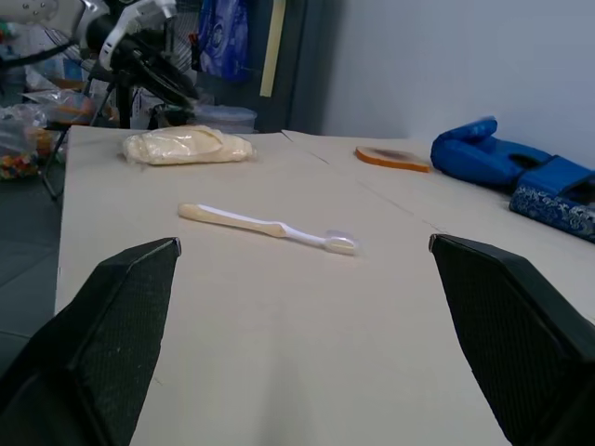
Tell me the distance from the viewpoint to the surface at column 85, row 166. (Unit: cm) 44.0 centimetres
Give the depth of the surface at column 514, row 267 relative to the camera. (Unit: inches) 2.8 inches
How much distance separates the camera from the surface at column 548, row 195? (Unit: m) 0.520 metres
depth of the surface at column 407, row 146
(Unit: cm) 82.6 centimetres
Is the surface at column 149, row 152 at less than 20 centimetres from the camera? No
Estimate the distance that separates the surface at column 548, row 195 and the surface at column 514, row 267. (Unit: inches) 21.9 inches
